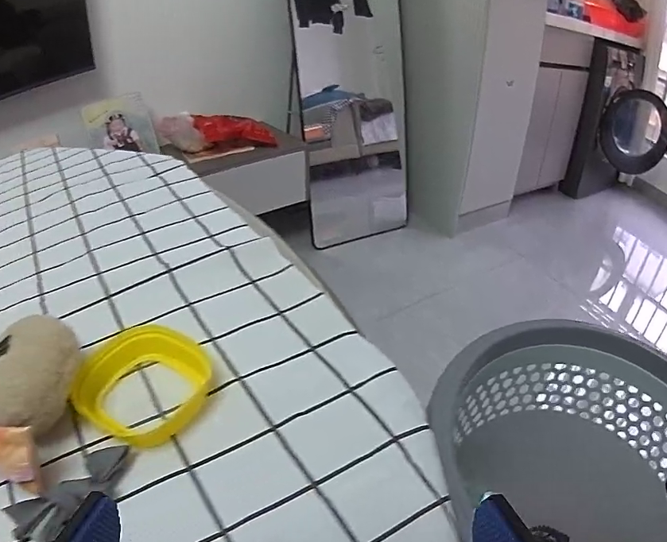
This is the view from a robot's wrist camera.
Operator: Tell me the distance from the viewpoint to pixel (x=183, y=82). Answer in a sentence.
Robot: The camera is 141 cm from pixel (x=183, y=82).
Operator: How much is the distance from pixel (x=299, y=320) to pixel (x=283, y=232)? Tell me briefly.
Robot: Roughly 148 cm in a straight line.
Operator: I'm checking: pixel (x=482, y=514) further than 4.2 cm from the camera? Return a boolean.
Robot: True
